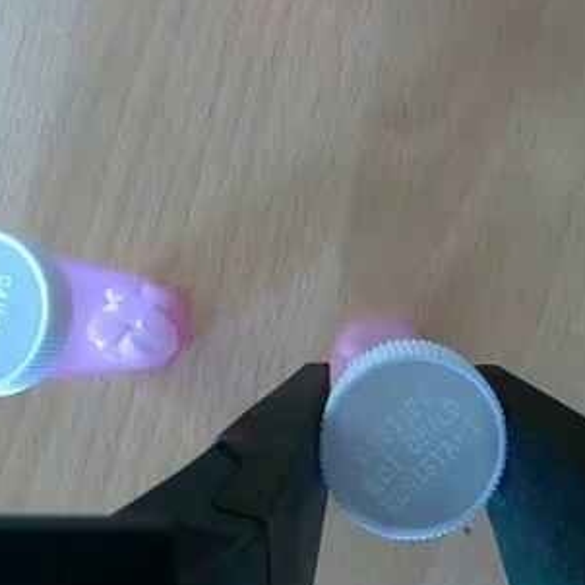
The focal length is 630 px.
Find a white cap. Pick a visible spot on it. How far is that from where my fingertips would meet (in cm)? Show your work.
Where the fingertips would meet: at (413, 395), depth ≈ 11.0 cm
White cap: at (413, 427), depth ≈ 8.6 cm
Forward = object depth − fingertip depth = 8.6 − 11.0 = -2.4 cm
Right of the fingertips ≈ -0.2 cm
Down from the fingertips ≈ 0.0 cm
Distance = √(forward² + right² + down²) = √((-2.4)² + (-0.2)² + 0.0²) = 2.4 cm
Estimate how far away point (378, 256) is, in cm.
15.1
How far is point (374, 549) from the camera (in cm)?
14.6
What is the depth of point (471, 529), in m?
0.143
